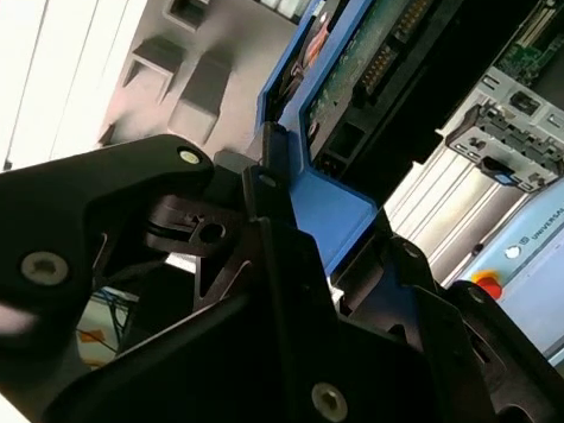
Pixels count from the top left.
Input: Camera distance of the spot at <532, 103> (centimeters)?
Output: 28.6 cm
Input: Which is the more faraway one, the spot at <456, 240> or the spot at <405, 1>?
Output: The spot at <456, 240>
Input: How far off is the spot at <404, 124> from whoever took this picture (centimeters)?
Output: 12.7 cm
